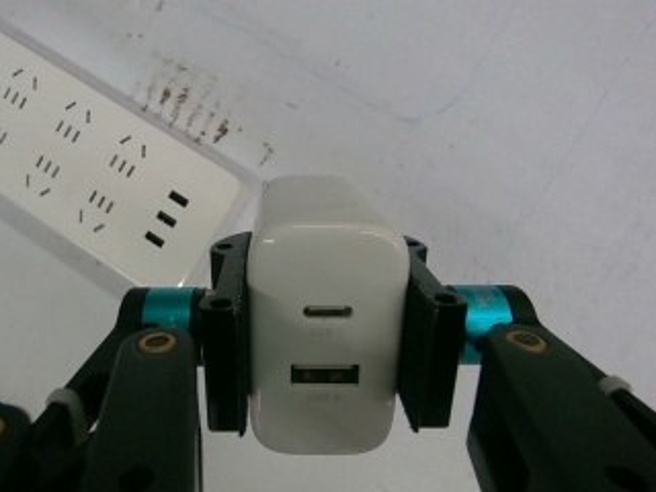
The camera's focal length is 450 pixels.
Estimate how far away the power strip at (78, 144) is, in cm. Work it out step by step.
Real span: about 8.6 cm
Edge pixels: (34, 216), (108, 97)
Apparent span = sqrt((108 - 34)^2 + (216 - 97)^2) = 140 px
Depth = focal length * real span / apparent span = 450 * 8.6 / 140 = 27.6 cm
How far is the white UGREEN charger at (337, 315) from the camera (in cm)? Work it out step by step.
Real span: about 3.0 cm
Edge pixels: (251, 315), (402, 315)
Apparent span = 402 - 251 = 151 px
Depth = focal length * real span / apparent span = 450 * 3.0 / 151 = 8.9 cm
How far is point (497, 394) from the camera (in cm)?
6.6
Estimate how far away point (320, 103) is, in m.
0.281
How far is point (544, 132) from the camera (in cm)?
26.4
